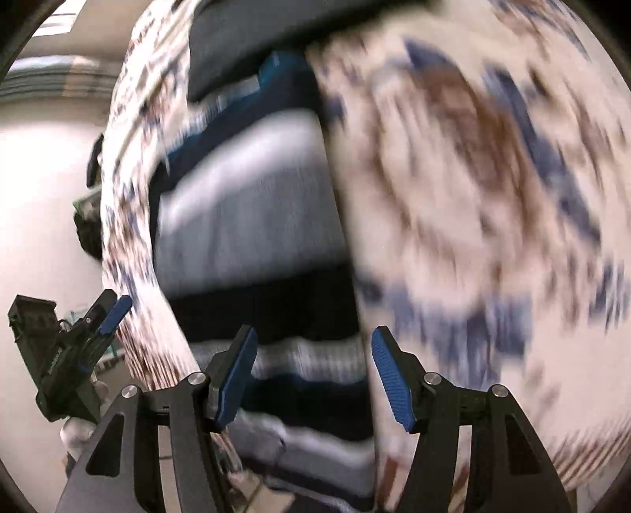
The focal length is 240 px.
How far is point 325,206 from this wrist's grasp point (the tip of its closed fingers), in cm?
7.6

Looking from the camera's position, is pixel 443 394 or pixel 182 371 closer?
pixel 443 394

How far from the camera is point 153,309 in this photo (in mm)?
337

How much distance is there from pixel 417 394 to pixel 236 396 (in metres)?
0.06

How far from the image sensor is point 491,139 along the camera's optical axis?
99 mm

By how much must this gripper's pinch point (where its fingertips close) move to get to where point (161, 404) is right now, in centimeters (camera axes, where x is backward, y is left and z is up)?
(6.9, 5.5, -1.1)

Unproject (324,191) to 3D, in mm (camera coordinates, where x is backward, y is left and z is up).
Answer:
(-146, -4, 47)

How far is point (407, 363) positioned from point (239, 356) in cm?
6.6

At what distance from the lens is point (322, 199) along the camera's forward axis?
0.481 feet

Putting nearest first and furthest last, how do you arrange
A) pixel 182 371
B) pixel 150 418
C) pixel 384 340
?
pixel 150 418 < pixel 384 340 < pixel 182 371

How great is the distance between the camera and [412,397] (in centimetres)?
6.5

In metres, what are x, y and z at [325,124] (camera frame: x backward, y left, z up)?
(-0.150, -0.005, 0.101)

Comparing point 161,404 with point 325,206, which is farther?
point 325,206

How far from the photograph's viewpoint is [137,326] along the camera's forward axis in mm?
411

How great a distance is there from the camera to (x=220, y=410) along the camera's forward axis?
62 mm

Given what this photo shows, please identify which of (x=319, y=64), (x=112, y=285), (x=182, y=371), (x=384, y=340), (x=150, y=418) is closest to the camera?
(x=150, y=418)

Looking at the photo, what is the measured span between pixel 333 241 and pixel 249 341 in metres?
0.08

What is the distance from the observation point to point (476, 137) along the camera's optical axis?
104 millimetres

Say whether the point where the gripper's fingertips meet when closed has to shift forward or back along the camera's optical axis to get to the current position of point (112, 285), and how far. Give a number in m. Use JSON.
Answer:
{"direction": "forward", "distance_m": 0.375}

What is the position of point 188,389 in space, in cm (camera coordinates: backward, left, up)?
(-6.5, 4.3, -4.1)

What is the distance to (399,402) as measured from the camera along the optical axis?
7.1 centimetres

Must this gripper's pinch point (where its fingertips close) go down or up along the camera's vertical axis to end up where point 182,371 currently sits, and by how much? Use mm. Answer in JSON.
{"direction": "down", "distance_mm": 128}

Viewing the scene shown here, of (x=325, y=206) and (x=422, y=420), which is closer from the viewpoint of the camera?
(x=422, y=420)

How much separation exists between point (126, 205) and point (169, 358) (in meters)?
0.32

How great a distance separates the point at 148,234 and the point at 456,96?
41.4cm

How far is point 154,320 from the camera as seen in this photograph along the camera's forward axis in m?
0.34

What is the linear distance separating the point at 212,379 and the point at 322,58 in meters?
0.22
